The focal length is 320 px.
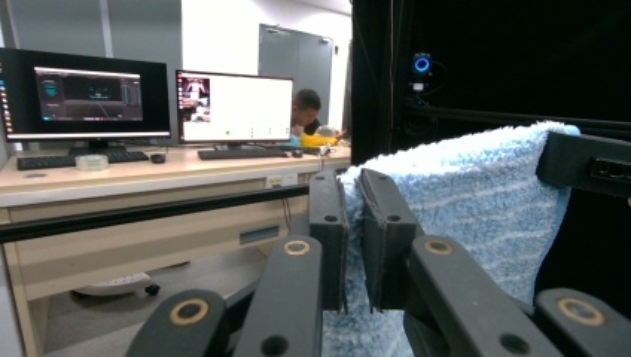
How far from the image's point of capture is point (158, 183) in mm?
1222

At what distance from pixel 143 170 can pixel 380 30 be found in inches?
43.49

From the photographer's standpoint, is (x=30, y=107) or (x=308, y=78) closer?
(x=30, y=107)

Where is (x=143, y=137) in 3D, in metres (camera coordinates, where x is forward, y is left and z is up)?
(1.535, 0.823, 0.197)

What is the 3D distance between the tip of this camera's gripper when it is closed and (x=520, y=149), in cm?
9.7

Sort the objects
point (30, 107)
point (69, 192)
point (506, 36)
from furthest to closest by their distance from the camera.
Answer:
point (30, 107), point (506, 36), point (69, 192)

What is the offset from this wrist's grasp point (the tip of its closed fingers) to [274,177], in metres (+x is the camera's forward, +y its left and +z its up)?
(1.418, 0.205, 0.012)

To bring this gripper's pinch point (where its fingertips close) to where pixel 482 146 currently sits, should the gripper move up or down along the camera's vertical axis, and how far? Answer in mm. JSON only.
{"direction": "up", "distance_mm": 22}

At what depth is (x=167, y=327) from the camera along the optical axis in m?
0.053

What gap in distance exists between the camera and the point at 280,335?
49mm

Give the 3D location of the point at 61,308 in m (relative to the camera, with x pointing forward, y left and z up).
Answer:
(1.530, 1.214, -0.621)

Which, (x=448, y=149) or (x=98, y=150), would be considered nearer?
(x=448, y=149)

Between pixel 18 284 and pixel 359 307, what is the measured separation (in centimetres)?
143.8

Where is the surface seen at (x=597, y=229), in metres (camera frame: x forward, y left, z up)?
(0.974, -0.856, -0.155)

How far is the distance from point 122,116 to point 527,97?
166.0 centimetres

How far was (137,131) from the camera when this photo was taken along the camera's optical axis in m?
1.510

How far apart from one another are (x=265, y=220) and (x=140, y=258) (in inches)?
22.08

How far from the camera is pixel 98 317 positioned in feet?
4.881

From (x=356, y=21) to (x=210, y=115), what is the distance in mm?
841

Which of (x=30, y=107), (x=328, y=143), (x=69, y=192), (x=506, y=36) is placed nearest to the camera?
(x=69, y=192)

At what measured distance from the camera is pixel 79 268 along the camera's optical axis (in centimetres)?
117.9

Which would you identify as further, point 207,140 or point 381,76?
point 207,140

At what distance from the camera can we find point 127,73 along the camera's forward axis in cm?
143.3

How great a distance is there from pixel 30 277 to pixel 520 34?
1908 millimetres

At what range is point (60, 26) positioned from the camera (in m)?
1.430

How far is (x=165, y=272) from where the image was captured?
186.4cm

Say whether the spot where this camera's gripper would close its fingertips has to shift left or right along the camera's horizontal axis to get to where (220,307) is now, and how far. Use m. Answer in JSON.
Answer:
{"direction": "left", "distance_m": 0.027}
